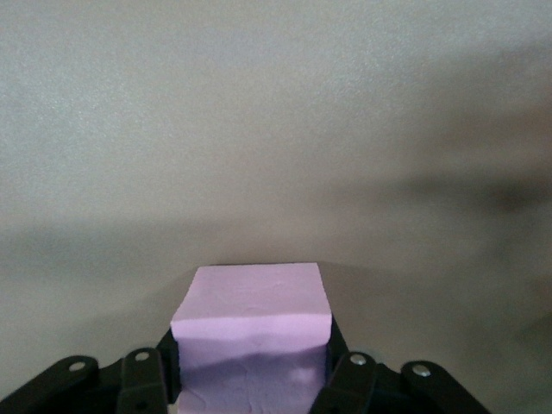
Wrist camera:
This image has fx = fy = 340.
distance camera the pink block at <252, 311>
Roughly is fine. Roughly 0.13 m
For this photo, is pixel <253, 349> or pixel <186, 224> closer to the camera? Pixel <253, 349>
Depth reading at pixel <240, 375>? Roughly is fine. Roughly 0.13 m
I want to know how far pixel <198, 67> is from the camera. Roughly is fine. Roughly 0.16 m
